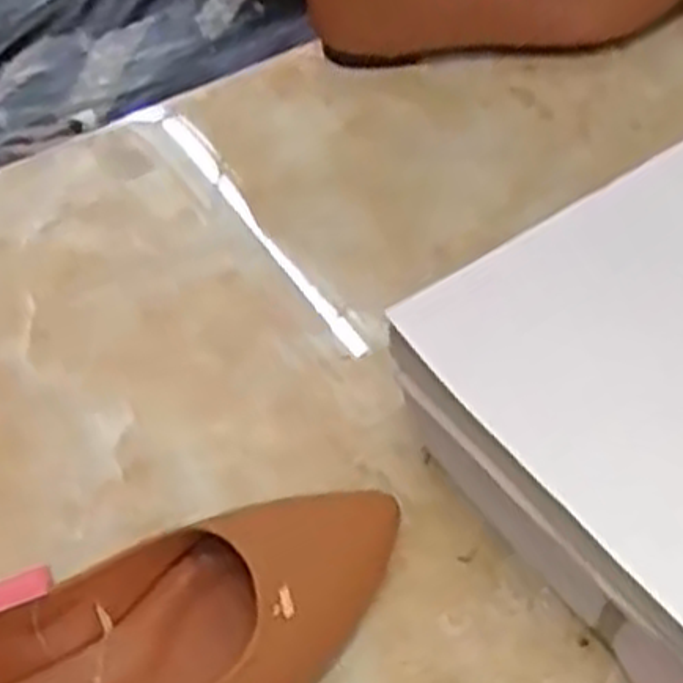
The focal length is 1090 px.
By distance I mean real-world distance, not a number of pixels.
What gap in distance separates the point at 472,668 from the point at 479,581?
0.043 meters

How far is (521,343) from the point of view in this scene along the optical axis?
47.2 centimetres

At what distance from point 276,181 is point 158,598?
27.6cm

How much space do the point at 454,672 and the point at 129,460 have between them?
18.6cm

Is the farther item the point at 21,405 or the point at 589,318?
the point at 21,405

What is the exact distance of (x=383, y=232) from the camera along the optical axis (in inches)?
24.57

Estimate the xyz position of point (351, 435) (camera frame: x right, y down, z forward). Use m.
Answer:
(0.005, 0.046, 0.526)

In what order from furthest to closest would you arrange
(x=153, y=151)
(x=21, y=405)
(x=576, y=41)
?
(x=576, y=41), (x=153, y=151), (x=21, y=405)

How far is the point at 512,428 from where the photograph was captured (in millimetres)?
473

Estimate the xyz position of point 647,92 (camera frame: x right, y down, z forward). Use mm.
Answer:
(189, -152, 687)

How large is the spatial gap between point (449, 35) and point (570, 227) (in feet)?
0.849

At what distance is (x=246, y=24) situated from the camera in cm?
77.7

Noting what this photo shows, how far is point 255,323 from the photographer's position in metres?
0.571

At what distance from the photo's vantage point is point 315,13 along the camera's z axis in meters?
0.689

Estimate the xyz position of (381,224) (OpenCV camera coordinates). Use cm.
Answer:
(2.3, -6.5, 62.7)

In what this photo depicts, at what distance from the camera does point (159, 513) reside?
50.1cm

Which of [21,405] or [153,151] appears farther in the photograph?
[153,151]

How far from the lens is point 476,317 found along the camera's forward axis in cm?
47.1

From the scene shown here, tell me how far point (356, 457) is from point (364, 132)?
23.3 centimetres

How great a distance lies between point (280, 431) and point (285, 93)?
9.81 inches

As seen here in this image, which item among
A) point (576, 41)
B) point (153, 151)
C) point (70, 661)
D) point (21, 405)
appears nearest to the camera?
point (70, 661)

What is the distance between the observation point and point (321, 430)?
52.9cm

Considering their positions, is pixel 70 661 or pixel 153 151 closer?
pixel 70 661
